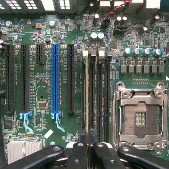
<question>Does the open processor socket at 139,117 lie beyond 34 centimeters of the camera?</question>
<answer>nope</answer>
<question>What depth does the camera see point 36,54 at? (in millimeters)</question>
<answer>187 millimeters</answer>
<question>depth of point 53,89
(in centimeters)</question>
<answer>18.9 centimeters</answer>
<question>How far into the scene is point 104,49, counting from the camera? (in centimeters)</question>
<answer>19.6 centimeters</answer>
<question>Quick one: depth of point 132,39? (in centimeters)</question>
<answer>20.2 centimeters</answer>
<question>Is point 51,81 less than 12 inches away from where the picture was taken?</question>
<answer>yep</answer>
